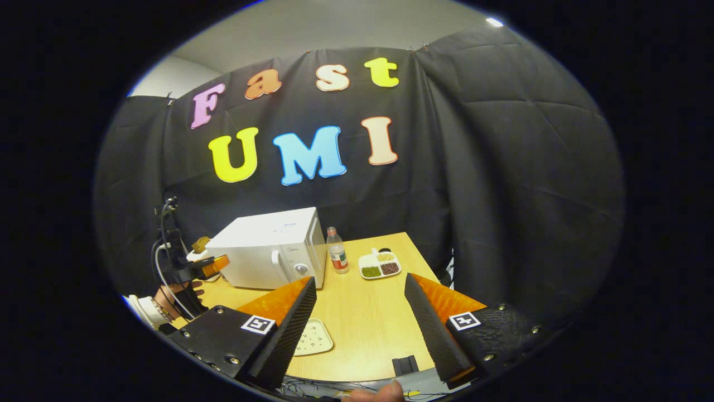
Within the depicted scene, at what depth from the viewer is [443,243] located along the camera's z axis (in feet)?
3.039

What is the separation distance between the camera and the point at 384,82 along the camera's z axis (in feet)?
2.514

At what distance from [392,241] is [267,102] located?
104.0cm

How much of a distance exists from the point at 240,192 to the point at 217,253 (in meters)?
0.435

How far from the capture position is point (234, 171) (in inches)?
29.67

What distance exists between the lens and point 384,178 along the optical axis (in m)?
0.905

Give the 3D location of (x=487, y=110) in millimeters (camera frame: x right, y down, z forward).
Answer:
(542, -450, 493)

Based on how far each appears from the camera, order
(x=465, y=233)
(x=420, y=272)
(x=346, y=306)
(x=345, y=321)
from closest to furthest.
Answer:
(x=345, y=321) → (x=346, y=306) → (x=420, y=272) → (x=465, y=233)

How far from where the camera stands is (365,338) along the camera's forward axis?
35.6cm

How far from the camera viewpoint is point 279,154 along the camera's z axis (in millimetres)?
783

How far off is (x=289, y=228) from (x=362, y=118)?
0.681 meters

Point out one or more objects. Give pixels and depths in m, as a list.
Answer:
- bottle [336, 258]: 0.623 m
- desk [368, 312]: 0.449 m

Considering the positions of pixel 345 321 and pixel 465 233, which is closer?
pixel 345 321

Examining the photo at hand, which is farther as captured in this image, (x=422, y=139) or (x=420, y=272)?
(x=422, y=139)

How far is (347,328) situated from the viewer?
0.397 metres

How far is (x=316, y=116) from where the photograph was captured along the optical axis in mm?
767

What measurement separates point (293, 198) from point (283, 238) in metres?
0.396

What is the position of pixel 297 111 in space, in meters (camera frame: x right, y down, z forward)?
(-0.303, -0.527, 0.741)
